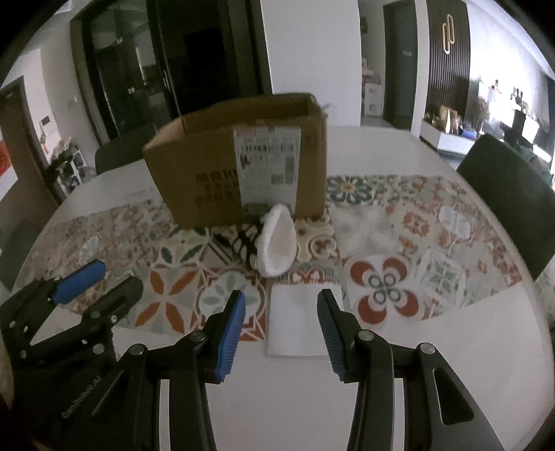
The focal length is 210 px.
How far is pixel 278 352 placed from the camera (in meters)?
0.191

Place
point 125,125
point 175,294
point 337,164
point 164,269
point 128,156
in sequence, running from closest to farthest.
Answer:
point 175,294 < point 164,269 < point 337,164 < point 128,156 < point 125,125

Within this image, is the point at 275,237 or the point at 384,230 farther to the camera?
the point at 384,230

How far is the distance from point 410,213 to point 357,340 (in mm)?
304

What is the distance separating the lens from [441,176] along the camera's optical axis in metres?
0.374

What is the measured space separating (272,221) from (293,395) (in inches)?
7.07

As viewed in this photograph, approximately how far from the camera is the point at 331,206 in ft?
1.084

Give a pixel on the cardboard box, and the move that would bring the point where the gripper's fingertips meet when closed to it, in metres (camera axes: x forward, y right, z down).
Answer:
[243,173], offset (0.124, -0.047, -0.117)

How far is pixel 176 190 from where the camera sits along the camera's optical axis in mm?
267

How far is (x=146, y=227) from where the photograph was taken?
13.77 inches

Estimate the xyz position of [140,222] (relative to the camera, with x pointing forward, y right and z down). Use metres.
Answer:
(0.362, -0.281, -0.032)

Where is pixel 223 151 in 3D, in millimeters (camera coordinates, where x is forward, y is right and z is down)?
(229, -66, -102)

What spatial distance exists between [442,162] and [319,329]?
0.525 metres

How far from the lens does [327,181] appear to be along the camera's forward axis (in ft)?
1.249

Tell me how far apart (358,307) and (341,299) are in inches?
0.87

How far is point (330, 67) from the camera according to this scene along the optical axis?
1.007m

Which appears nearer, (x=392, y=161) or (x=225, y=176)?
(x=225, y=176)

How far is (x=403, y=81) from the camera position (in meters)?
2.000
